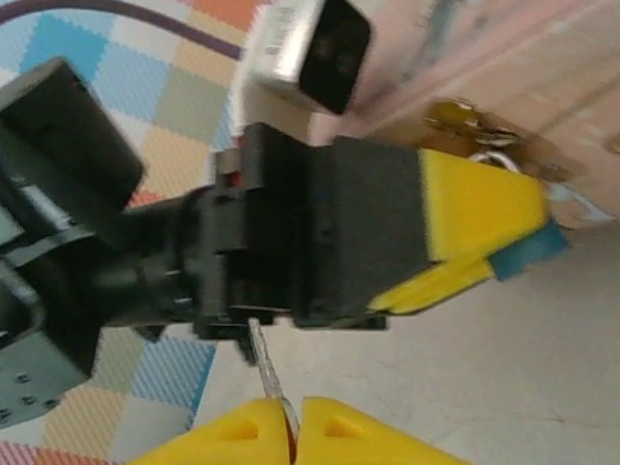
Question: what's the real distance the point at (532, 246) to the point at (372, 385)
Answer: About 23.9cm

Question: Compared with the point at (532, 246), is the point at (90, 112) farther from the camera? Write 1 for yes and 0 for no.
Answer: 1

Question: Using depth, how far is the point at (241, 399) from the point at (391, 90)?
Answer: About 45.8cm

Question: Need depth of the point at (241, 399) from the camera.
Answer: About 61.6cm

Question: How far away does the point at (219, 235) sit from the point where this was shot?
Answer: About 19.4cm

